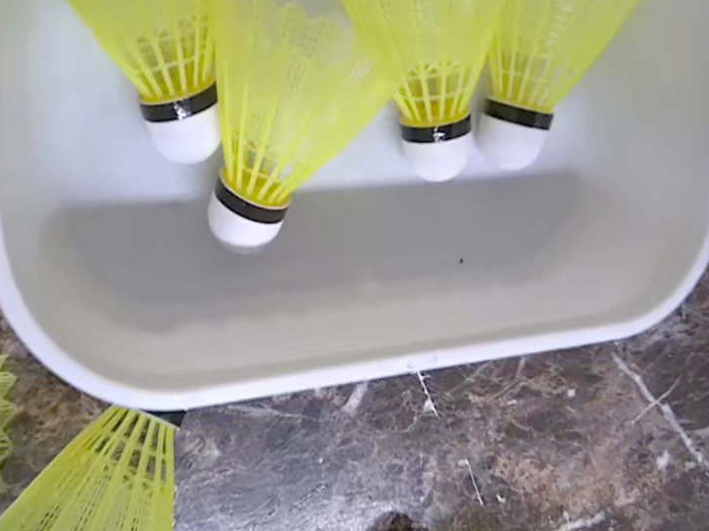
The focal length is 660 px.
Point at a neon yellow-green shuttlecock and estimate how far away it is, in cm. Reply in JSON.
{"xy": [303, 86], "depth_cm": 19.8}
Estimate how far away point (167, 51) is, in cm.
20.3
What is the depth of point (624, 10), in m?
0.237
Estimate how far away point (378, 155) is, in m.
0.262
